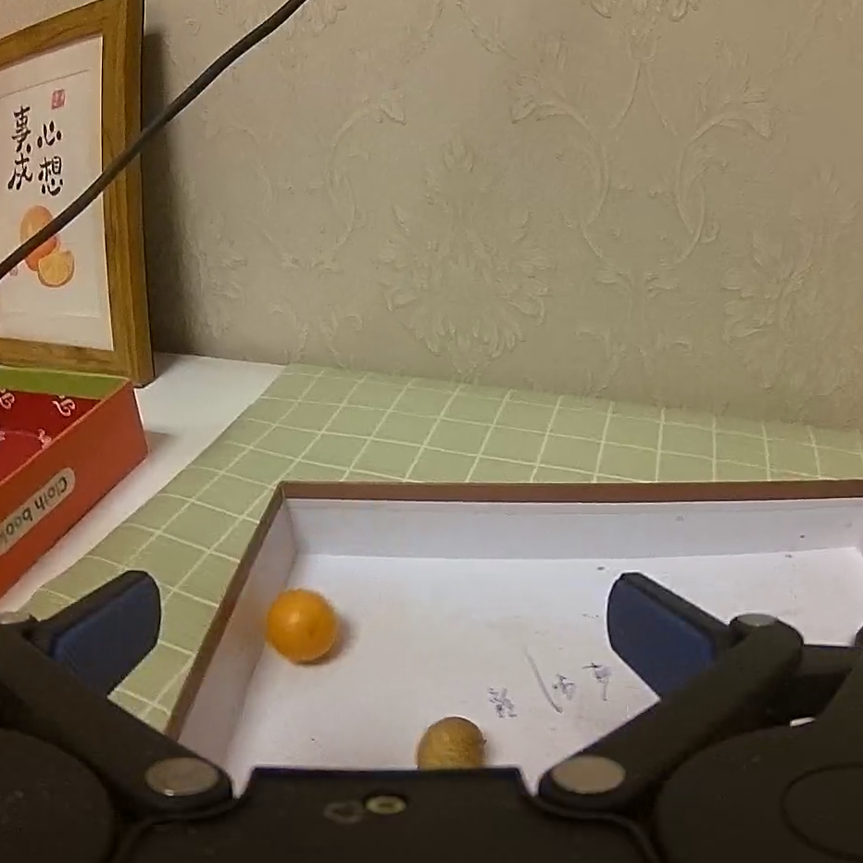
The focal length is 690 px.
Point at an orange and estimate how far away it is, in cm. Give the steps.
Pixel: (300, 626)
Endpoints: (269, 610), (339, 645)
Span in the image = sqrt((339 - 269)^2 + (645 - 610)^2) = 78 px
True span ≈ 3.5 cm
Depth = focal length * true span / span in the image = 690 * 3.5 / 78 = 31.0 cm
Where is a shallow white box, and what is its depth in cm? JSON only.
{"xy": [571, 506], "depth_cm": 33.2}
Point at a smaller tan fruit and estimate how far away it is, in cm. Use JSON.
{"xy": [451, 746], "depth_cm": 22.7}
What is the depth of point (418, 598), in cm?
33.0
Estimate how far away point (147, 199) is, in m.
0.595
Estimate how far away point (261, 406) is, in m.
0.520
